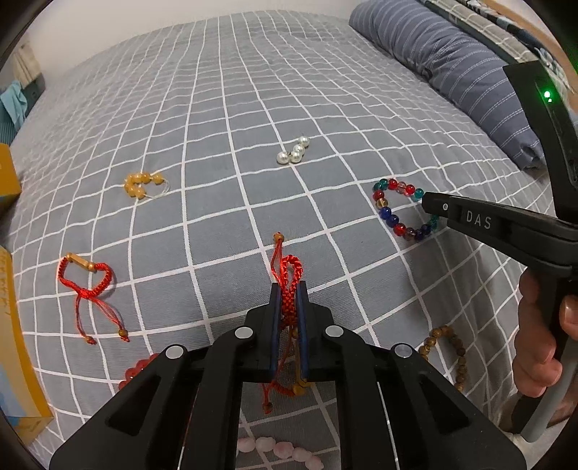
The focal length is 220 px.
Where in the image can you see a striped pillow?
[451,68]

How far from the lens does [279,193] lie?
0.569 feet

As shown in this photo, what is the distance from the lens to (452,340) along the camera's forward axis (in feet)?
0.41

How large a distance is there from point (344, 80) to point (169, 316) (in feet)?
1.46

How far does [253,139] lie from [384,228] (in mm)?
151

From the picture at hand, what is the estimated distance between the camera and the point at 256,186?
0.577ft

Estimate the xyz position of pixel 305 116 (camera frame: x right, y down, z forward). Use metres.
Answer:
(0.022, -0.145, 0.239)

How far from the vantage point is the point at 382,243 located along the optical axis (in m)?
0.16

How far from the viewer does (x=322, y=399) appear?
108mm

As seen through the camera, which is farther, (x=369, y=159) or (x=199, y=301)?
(x=369, y=159)

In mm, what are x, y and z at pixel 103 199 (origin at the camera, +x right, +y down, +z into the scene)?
(-183, -38, 162)

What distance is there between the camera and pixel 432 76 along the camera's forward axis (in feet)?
1.31

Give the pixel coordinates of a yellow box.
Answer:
(17,343)

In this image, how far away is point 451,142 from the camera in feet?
0.83

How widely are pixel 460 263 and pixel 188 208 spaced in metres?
0.24

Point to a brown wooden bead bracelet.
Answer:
(445, 343)

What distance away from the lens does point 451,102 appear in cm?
37.8

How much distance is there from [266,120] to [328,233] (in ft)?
0.52

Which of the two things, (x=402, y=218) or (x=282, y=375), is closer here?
(x=282, y=375)

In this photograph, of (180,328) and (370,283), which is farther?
(370,283)

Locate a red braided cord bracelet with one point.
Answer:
[289,278]
